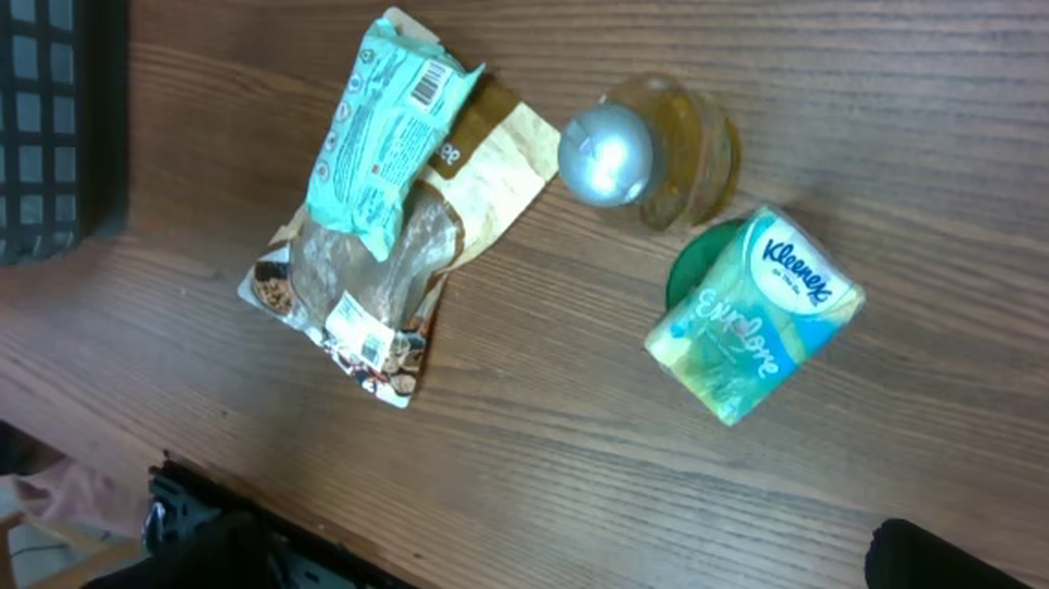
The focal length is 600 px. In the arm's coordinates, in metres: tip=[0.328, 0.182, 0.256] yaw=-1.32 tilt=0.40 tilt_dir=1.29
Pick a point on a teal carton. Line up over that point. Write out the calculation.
Teal carton: pixel (775, 300)
Going straight down, the gripper lands at: (717, 333)
Error right in the image ≈ 0.021 m
Error up in the image ≈ 0.015 m
Image right, in the arm's axes = (cos(yaw), sin(yaw)) = (cos(-1.32), sin(-1.32)) = (0.248, -0.969)
Image up, in the arm's axes = (-sin(yaw), cos(yaw)) = (0.969, 0.248)
Move = error right × image right + error up × image up = 0.021 × (0.248, -0.969) + 0.015 × (0.969, 0.248) = (0.020, -0.017) m
New position = tip + move = (0.328, 0.182) + (0.020, -0.017) = (0.348, 0.165) m
Length of the move = √(0.020² + (-0.017)²) = 0.026 m
Lined up already (within 0.02 m)? 0.026 ≥ 0.02, so no
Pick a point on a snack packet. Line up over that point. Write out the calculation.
Snack packet: pixel (357, 300)
Going straight down, the gripper lands at: (717, 333)
Error right in the image ≈ -0.244 m
Error up in the image ≈ -0.017 m (measured parallel to the ground, though from here the point appears above the landing spot)
Image right, in the arm's axes = (cos(yaw), sin(yaw)) = (cos(-1.32), sin(-1.32)) = (0.248, -0.969)
Image up, in the arm's axes = (-sin(yaw), cos(yaw)) = (0.969, 0.248)
Move = error right × image right + error up × image up = -0.244 × (0.248, -0.969) + (-0.017) × (0.969, 0.248) = (-0.077, 0.232) m
New position = tip + move = (0.328, 0.182) + (-0.077, 0.232) = (0.251, 0.414) m
Length of the move = √((-0.077)² + 0.232²) = 0.244 m
Lined up already (within 0.02 m)? 0.244 ≥ 0.02, so no
